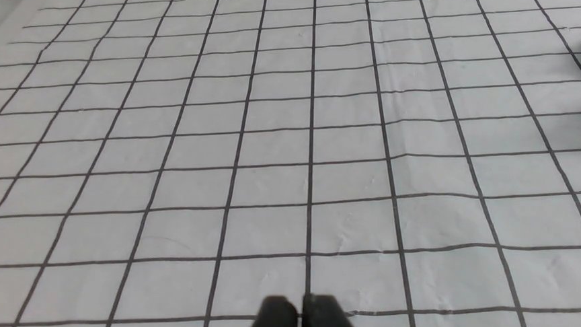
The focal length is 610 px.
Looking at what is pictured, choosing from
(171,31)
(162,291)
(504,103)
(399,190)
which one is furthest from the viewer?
(171,31)

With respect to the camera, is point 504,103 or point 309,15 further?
point 309,15

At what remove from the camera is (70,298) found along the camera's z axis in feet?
0.976

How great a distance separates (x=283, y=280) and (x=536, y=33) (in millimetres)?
305

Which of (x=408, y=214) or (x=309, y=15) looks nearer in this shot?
(x=408, y=214)

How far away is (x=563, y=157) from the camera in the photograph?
354 millimetres

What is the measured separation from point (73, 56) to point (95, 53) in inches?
0.69

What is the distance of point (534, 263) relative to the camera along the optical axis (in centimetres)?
29.2

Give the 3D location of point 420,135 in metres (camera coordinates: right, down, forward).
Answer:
(0.082, -0.017, 0.382)

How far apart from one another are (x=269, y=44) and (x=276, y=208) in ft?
0.672

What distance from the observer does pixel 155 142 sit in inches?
15.80

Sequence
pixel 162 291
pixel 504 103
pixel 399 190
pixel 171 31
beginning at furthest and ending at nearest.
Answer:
pixel 171 31
pixel 504 103
pixel 399 190
pixel 162 291

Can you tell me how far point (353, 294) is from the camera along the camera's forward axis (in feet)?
0.938

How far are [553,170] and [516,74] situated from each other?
0.352ft

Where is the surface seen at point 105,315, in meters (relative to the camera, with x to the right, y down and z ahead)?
(-0.088, 0.072, 0.287)

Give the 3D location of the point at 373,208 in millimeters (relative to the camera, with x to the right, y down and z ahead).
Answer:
(45, 25, 332)

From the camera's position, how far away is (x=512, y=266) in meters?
0.292

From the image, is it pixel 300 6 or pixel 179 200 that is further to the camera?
pixel 300 6

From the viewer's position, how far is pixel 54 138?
414mm

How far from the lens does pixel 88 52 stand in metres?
0.517

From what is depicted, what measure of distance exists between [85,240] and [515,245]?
0.226 metres

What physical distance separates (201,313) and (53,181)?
0.499 feet

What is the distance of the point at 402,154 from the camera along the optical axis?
14.46 inches
